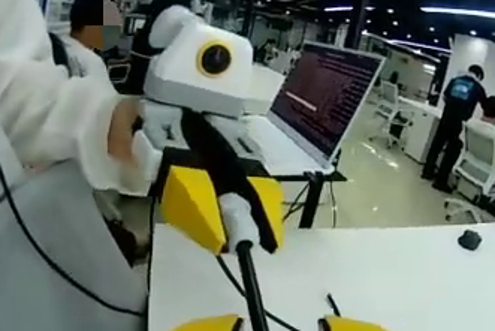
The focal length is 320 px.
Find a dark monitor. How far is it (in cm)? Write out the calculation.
Position in the image: (320, 98)
Edge pixels: (297, 141), (346, 50)
Size in the image = √((346 - 297)² + (141 - 50)²) = 103 px
Actual size ≈ 23.3 cm
Distance = focal length × actual size / size in the image = 320 × 23.3 / 103 = 72.4 cm
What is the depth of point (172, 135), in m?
0.188
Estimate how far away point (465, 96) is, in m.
2.824
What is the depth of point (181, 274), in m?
0.480
